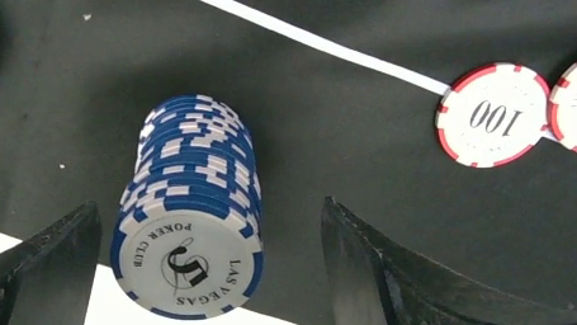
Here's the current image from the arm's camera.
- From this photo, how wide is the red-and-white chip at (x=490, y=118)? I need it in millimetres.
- My estimate is 39 mm.
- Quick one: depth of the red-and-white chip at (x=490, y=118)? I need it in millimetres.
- Depth: 177 mm.
